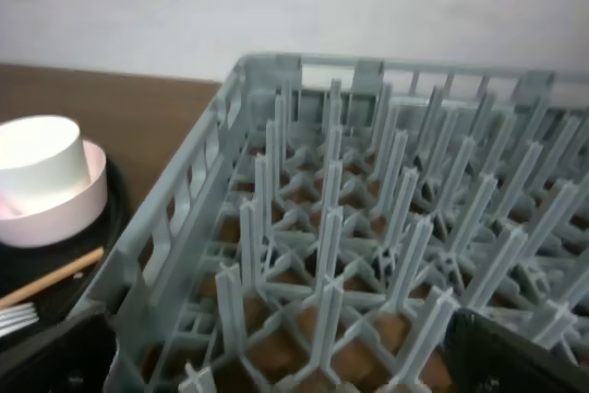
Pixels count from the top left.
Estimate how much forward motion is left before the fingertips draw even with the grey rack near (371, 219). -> About 225 millimetres.
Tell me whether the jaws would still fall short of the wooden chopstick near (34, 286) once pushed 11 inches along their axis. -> Nope
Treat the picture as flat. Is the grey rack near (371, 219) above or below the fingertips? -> The grey rack near (371, 219) appears above the fingertips in the picture.
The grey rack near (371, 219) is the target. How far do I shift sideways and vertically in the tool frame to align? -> To center the grey rack near (371, 219) on the tool axis, the gripper moves 85 millimetres right and 89 millimetres down.
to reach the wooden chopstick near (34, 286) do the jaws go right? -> Nope
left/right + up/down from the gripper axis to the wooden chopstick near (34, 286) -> The gripper should go 188 millimetres left and 102 millimetres down.
